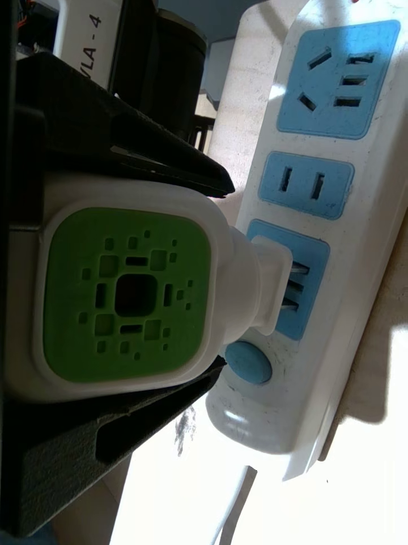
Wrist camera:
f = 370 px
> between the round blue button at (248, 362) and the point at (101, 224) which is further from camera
The round blue button at (248, 362)
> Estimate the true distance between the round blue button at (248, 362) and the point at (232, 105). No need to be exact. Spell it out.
One hundred thirty-four millimetres
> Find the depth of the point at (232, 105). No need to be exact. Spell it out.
One hundred ninety-three millimetres
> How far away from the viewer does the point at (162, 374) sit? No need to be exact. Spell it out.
Eighty-six millimetres
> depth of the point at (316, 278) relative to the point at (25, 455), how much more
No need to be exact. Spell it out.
Sixty-six millimetres
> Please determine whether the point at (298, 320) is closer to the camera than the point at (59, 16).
Yes
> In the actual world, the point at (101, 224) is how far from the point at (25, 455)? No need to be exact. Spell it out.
Forty-four millimetres
